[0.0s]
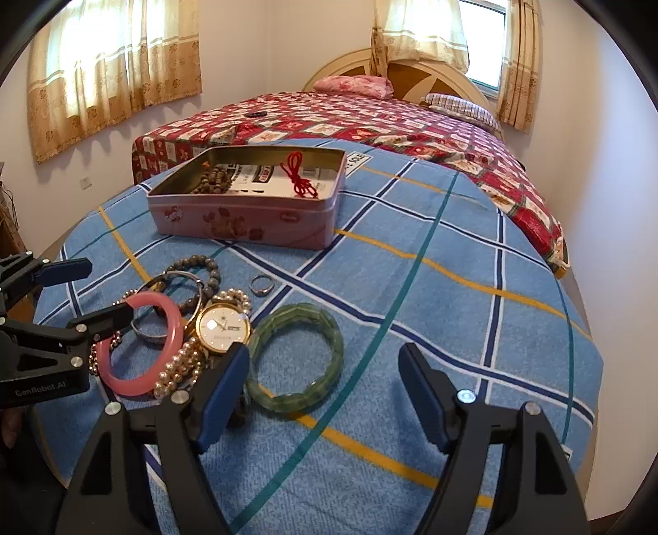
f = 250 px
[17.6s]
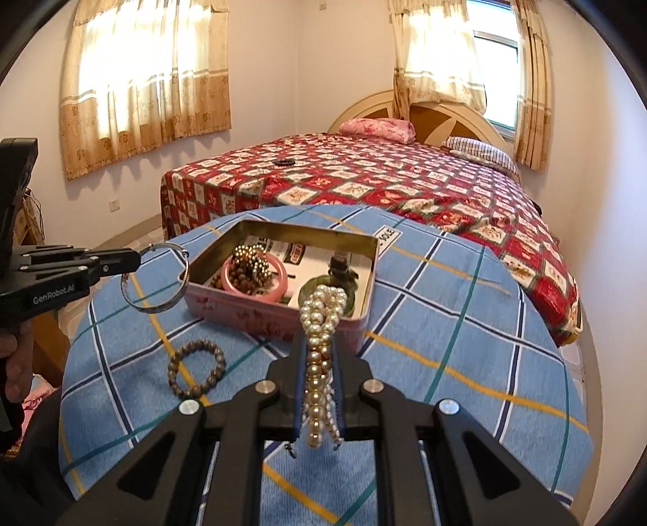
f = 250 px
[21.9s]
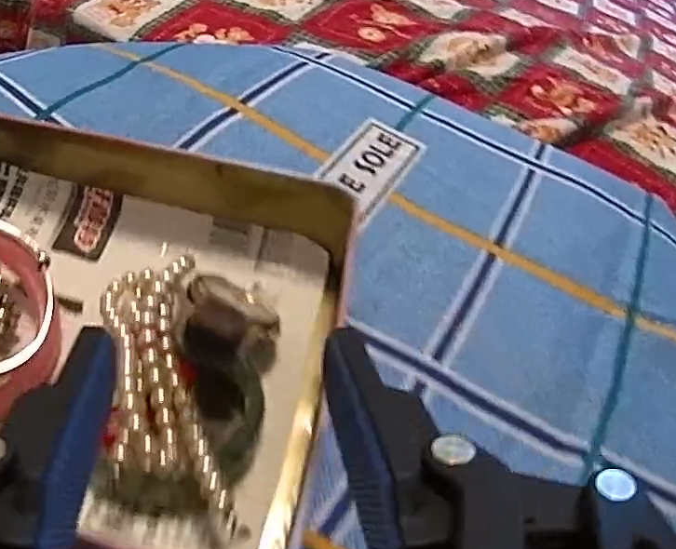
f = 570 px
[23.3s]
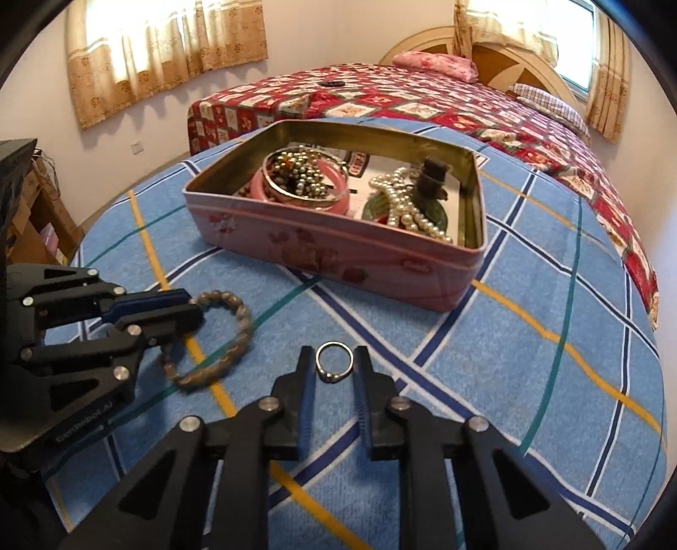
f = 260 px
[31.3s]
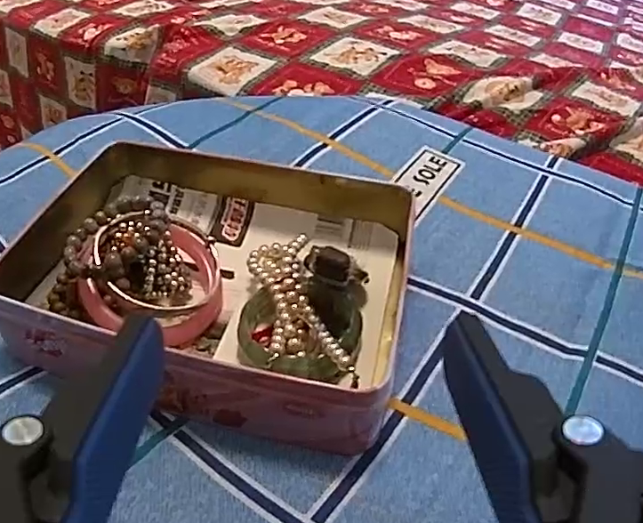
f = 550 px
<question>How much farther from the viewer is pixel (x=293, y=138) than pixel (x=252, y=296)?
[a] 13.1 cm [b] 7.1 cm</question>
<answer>[a] 13.1 cm</answer>
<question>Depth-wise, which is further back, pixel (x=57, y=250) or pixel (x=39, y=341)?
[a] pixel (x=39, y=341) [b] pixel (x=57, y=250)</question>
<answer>[b] pixel (x=57, y=250)</answer>
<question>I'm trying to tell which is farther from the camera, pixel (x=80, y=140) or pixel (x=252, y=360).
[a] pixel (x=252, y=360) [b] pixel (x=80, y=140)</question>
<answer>[b] pixel (x=80, y=140)</answer>
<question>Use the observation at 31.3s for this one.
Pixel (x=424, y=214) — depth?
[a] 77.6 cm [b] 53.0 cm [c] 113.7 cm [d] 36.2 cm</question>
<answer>[d] 36.2 cm</answer>
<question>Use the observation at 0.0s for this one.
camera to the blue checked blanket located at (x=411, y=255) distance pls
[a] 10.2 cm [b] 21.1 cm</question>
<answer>[b] 21.1 cm</answer>
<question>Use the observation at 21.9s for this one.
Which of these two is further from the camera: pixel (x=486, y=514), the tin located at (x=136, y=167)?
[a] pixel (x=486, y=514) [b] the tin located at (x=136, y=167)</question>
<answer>[b] the tin located at (x=136, y=167)</answer>
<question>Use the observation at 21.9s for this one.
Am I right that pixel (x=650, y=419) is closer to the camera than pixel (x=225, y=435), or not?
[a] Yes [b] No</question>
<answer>[b] No</answer>
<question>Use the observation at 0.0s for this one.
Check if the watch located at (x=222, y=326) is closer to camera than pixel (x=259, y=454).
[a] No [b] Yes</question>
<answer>[a] No</answer>
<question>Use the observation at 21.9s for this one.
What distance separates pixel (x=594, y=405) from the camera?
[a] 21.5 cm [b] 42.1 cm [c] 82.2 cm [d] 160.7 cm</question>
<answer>[a] 21.5 cm</answer>
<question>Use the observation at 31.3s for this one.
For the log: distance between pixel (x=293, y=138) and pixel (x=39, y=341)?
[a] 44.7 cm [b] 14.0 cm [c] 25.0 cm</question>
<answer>[c] 25.0 cm</answer>
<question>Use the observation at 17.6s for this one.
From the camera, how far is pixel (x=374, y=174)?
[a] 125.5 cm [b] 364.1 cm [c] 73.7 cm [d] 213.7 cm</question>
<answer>[c] 73.7 cm</answer>
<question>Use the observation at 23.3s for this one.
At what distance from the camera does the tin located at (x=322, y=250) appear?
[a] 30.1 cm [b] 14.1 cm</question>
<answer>[b] 14.1 cm</answer>
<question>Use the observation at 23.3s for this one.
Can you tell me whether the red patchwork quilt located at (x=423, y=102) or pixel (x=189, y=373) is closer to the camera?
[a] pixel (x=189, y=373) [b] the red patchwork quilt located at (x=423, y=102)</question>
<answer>[a] pixel (x=189, y=373)</answer>
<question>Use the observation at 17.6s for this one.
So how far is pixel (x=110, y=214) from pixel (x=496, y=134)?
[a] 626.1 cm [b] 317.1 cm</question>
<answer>[b] 317.1 cm</answer>
